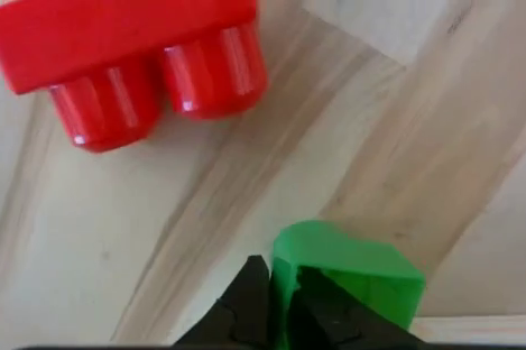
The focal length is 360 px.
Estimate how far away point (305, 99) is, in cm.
11.1
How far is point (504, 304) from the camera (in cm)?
12.3
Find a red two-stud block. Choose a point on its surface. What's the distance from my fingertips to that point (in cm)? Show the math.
Where the fingertips would meet: pixel (274, 268), depth ~ 11.0 cm
Red two-stud block: pixel (89, 48), depth ~ 8.2 cm
Forward = object depth - fingertip depth = 8.2 - 11.0 = -2.8 cm
Right of the fingertips ~ -4.5 cm
Down from the fingertips ~ -5.5 cm
Straight-line distance = sqrt(forward**2 + right**2 + down**2) = sqrt((-2.8)**2 + (-4.5)**2 + (-5.5)**2) = 7.6 cm
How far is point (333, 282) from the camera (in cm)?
9.4
